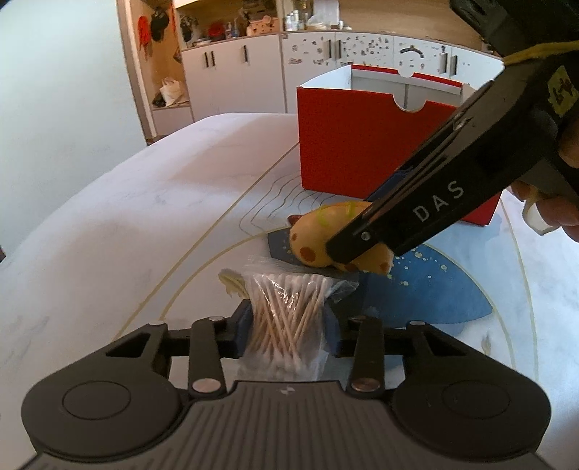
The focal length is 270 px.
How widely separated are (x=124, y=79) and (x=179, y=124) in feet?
5.329

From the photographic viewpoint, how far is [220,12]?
1718 mm

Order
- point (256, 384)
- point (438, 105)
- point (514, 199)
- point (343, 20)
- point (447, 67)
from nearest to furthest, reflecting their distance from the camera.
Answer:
point (256, 384)
point (438, 105)
point (514, 199)
point (447, 67)
point (343, 20)

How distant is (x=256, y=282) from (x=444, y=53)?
1856 millimetres

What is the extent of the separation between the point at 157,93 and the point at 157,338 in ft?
9.869

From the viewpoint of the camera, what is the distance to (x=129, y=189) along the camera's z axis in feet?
1.020

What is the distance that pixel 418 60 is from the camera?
50.24 inches

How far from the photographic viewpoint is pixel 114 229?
0.247 m

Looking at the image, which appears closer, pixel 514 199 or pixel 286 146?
pixel 514 199

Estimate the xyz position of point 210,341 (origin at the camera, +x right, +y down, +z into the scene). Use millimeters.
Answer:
(-25, 33, 83)

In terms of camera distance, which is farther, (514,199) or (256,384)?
(514,199)

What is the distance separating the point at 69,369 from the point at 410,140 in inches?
9.94

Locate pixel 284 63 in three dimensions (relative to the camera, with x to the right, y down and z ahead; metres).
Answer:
(-0.010, -1.271, 1.635)

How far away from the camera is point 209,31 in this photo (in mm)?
1832

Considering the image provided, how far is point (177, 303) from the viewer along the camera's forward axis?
0.176m

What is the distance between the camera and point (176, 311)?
171mm

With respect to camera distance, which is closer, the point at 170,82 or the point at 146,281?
the point at 146,281

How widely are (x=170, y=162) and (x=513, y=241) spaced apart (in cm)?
43.6

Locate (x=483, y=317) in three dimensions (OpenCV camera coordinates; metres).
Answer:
(0.134, 0.052, 0.144)

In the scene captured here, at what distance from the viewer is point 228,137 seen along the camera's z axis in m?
0.407

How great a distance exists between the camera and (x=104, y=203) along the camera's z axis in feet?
0.966

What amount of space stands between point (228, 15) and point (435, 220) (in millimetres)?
2618

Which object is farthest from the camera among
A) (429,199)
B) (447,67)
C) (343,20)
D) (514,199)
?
(343,20)
